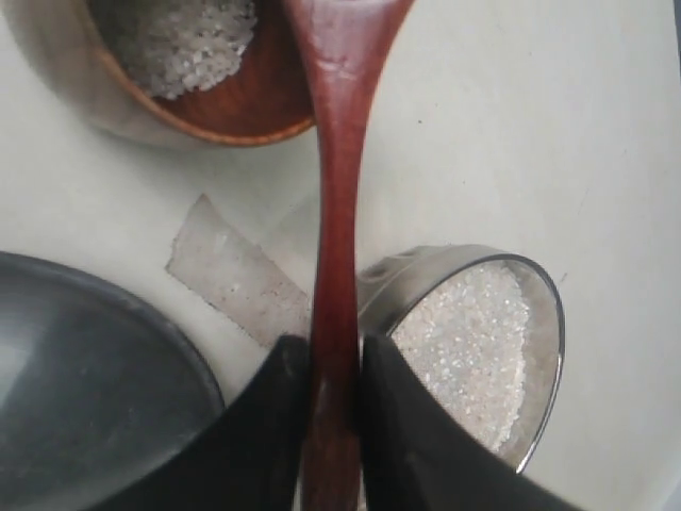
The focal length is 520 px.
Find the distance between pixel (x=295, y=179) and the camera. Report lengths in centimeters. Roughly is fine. Pixel (x=295, y=179) sits about 21 cm away.
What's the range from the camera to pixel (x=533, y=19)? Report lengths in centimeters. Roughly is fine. 28 cm or so.
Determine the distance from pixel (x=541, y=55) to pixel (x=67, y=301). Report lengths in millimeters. About 260 mm, straight-line.
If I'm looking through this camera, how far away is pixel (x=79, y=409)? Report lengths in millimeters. The camera is 183 mm from pixel (x=79, y=409).
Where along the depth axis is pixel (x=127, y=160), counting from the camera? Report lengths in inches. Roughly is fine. About 7 in from the camera.
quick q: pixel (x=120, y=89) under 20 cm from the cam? yes
